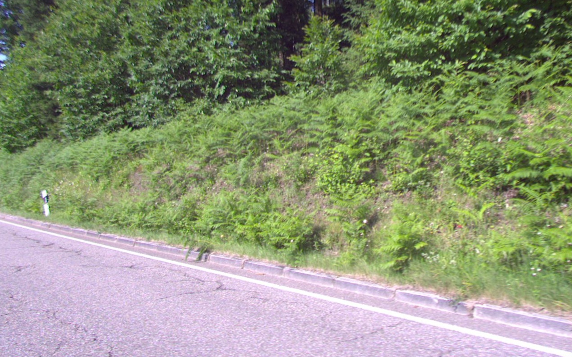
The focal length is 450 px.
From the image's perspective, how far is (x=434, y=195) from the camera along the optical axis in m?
6.64

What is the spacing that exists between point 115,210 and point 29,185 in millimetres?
11644

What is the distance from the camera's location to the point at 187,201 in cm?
1156

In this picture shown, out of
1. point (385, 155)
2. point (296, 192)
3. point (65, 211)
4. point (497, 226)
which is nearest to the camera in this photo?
point (497, 226)

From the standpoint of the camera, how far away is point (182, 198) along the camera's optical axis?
38.7 ft

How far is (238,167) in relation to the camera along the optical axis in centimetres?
1124

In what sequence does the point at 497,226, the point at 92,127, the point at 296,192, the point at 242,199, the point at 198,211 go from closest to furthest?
the point at 497,226, the point at 296,192, the point at 242,199, the point at 198,211, the point at 92,127

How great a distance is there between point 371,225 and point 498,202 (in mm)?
1924

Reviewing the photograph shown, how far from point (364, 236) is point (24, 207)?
18.8m

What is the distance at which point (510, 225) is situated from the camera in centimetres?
565

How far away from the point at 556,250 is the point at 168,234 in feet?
28.0

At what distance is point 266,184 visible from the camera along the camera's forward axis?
9698 mm

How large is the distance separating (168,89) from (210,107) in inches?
165

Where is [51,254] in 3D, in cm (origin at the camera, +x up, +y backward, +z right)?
(-165, -1064, -524)

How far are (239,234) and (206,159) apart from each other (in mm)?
3251

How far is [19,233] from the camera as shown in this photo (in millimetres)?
15396

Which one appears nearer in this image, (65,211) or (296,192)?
(296,192)

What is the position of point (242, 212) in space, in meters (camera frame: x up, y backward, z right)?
(-0.60, -8.45, -0.79)

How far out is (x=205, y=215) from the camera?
1043cm

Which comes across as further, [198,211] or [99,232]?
[99,232]

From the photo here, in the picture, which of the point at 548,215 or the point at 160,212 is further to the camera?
the point at 160,212

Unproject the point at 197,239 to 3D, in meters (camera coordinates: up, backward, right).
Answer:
(-1.23, -9.58, -1.81)

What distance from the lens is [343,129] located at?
358 inches
